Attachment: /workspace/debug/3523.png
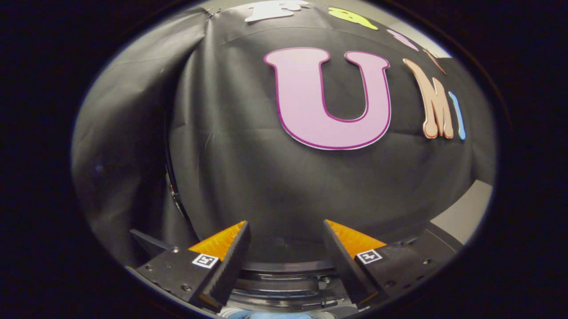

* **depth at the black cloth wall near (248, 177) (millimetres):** 334
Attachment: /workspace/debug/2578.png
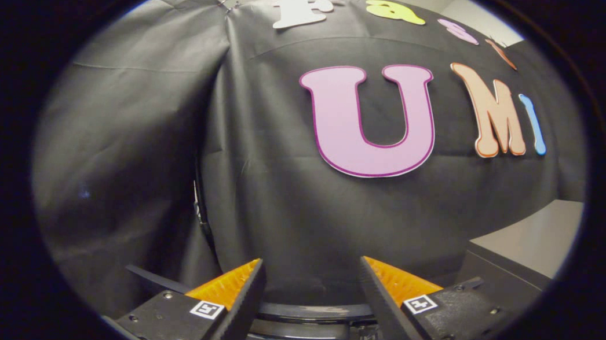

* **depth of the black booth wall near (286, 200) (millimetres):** 344
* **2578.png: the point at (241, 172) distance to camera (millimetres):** 357
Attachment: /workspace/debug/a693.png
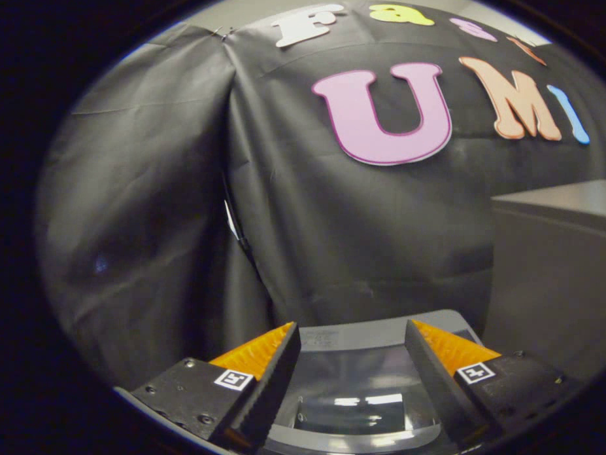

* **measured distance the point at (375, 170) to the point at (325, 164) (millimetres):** 89
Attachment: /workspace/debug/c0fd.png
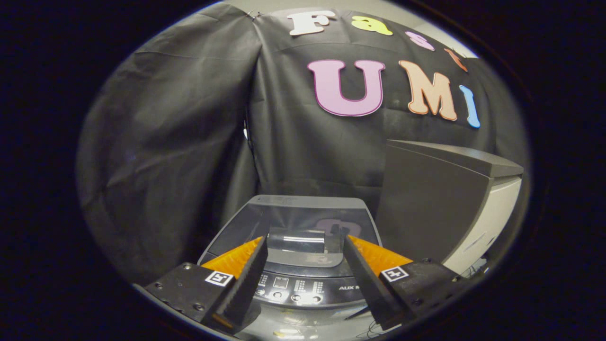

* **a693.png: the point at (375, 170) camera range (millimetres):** 343
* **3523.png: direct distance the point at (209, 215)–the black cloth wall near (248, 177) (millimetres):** 173
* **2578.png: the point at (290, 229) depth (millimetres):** 338
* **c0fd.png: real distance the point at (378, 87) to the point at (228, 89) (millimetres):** 458
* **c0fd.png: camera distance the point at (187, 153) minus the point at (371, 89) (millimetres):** -72
